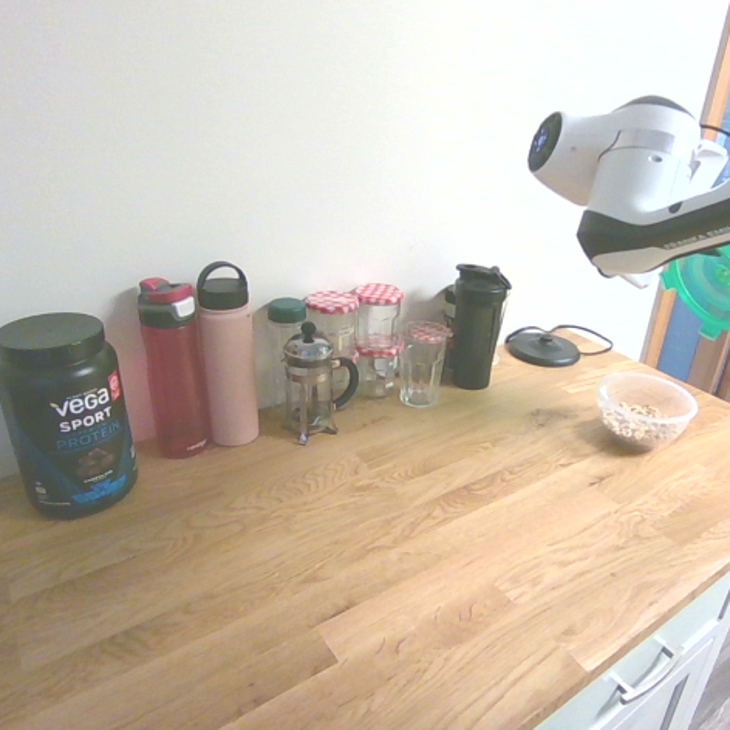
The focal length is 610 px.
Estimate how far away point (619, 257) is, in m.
0.62
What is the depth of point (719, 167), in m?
0.76
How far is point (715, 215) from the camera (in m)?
0.51
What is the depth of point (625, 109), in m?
0.63
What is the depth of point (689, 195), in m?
0.77
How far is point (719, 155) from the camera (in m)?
0.75
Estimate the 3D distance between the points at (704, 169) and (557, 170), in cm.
22.1
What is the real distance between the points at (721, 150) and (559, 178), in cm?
23.0
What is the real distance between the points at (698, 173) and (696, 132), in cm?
16.3
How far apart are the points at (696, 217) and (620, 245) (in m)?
0.09
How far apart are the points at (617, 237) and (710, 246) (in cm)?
8.4
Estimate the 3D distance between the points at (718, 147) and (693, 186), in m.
0.05
